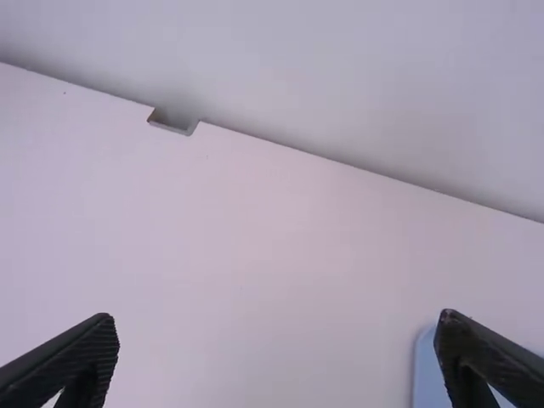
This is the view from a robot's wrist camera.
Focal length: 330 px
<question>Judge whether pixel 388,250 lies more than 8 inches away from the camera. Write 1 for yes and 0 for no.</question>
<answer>1</answer>
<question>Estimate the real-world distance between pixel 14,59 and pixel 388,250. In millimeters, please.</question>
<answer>approximately 603 millimeters</answer>
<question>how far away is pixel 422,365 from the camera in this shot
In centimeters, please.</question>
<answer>approximately 32.6 centimeters</answer>
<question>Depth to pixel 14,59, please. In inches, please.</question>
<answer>approximately 19.6 inches</answer>
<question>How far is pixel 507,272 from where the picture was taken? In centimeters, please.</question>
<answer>approximately 39.7 centimeters</answer>
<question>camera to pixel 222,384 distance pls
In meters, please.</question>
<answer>approximately 0.301 meters</answer>
